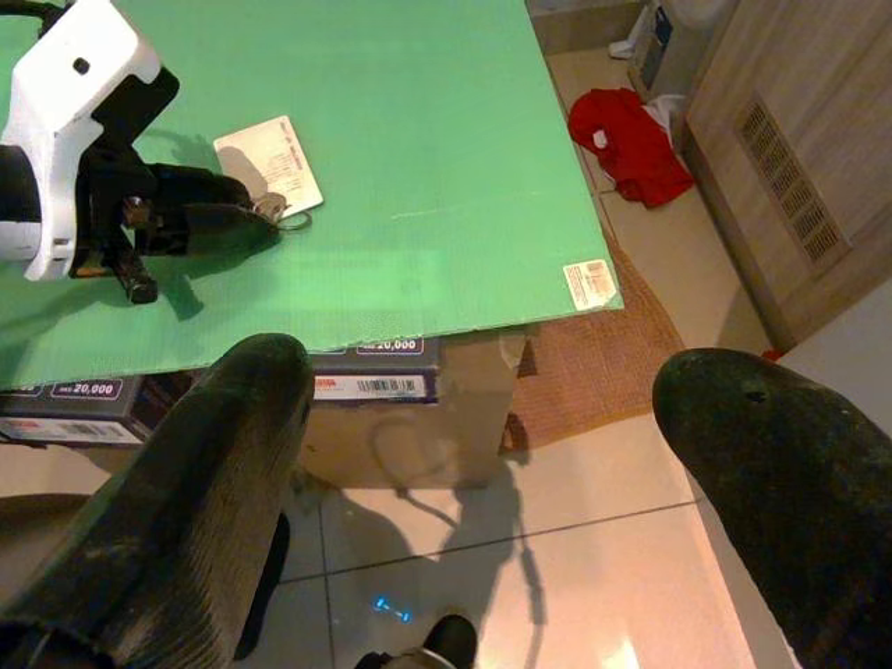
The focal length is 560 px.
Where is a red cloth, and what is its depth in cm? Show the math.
Pixel: (630, 140)
Edge pixels: (601, 168), (659, 124)
Size in pixels = √((659 − 601)² + (168 − 124)²) = 73 px
Real size ≈ 12.3 cm
Depth = focal length × real size / size in pixels = 560 × 12.3 / 73 = 94.4 cm
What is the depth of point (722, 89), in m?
0.84
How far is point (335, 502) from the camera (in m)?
0.80
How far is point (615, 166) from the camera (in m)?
0.99
